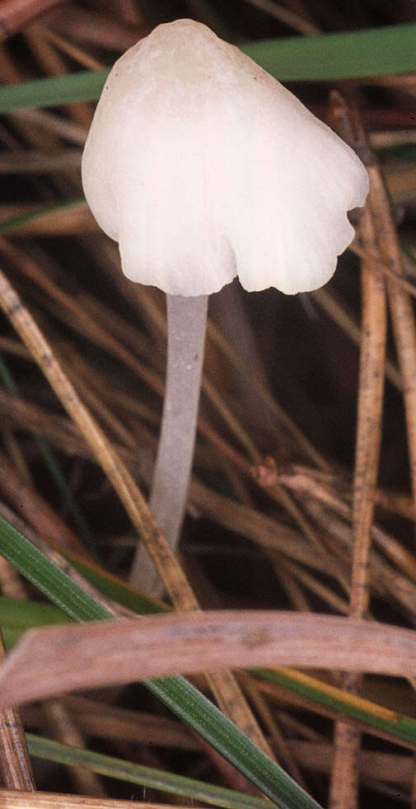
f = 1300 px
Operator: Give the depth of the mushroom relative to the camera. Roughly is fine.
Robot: 8 centimeters.
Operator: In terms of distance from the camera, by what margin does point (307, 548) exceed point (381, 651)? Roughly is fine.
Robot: 4 centimeters.
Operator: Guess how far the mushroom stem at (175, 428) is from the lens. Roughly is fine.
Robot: 10 centimeters.
